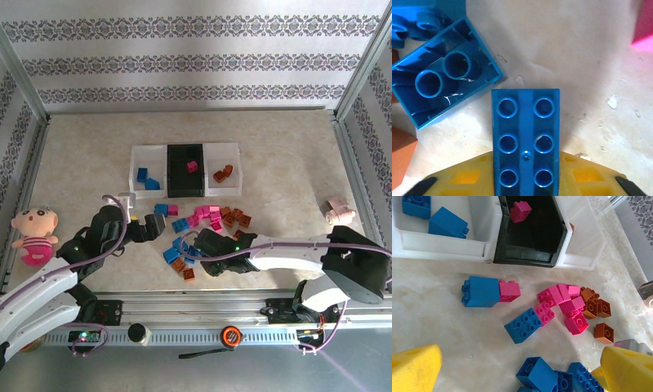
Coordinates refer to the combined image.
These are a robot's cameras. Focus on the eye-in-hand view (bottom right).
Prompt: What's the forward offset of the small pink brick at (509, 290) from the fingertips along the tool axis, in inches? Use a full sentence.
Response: The small pink brick at (509, 290) lies ahead of the gripper tips, along the gripper axis, by 5.3 in.

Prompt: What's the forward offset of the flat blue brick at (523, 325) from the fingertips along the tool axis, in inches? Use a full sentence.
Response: The flat blue brick at (523, 325) lies ahead of the gripper tips, along the gripper axis, by 4.6 in.

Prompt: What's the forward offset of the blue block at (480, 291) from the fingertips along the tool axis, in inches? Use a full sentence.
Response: The blue block at (480, 291) lies ahead of the gripper tips, along the gripper axis, by 4.4 in.

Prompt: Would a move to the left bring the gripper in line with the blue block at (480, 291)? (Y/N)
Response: Y

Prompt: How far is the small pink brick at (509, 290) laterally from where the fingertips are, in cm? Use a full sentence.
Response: The left/right displacement of the small pink brick at (509, 290) relative to the tool tip is 1.6 cm to the left.

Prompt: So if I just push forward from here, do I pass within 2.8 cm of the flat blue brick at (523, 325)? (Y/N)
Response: N

